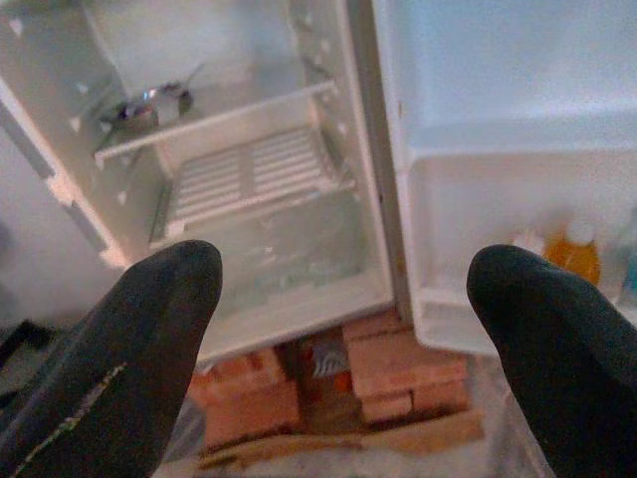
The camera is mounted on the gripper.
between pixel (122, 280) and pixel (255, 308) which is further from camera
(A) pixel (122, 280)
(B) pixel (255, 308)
B

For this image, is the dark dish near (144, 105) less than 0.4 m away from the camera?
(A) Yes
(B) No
B

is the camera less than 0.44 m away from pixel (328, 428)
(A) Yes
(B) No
B

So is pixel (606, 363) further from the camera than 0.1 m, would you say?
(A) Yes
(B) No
B

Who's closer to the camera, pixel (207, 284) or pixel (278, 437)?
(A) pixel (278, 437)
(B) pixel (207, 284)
B

